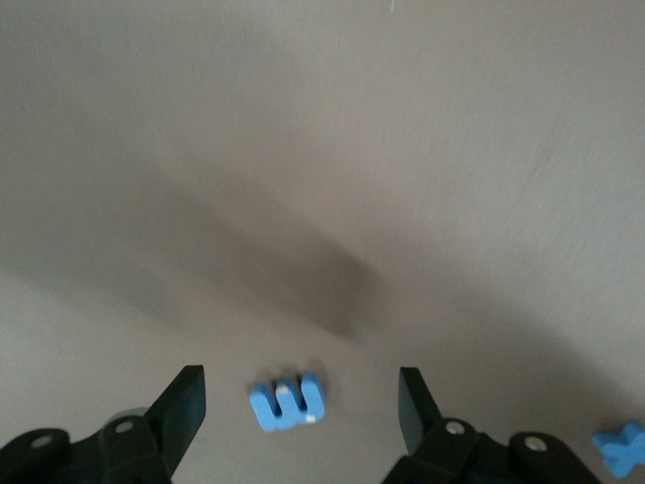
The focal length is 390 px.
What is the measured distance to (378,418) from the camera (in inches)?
8.07

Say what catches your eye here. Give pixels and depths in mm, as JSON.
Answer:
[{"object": "blue letter", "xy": [287, 400], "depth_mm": 196}]

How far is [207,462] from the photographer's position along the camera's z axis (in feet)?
0.720

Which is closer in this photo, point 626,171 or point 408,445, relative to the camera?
point 408,445

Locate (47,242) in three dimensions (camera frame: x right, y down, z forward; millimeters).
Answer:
(-133, -2, 186)

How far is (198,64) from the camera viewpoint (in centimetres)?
15.9

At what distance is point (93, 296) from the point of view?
0.193 meters

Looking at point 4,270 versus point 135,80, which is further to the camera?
point 4,270

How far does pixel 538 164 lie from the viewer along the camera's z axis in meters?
0.164

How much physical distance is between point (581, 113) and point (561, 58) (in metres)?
0.023

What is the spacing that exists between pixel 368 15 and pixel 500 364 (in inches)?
6.65

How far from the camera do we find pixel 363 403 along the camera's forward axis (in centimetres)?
20.3

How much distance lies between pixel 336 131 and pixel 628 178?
0.410 ft

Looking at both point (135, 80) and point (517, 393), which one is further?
point (517, 393)

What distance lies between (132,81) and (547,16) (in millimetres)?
167

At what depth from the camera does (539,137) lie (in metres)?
0.160

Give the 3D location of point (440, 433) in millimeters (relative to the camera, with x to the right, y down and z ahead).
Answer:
(32, 51, 107)

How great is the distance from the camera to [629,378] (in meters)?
0.190
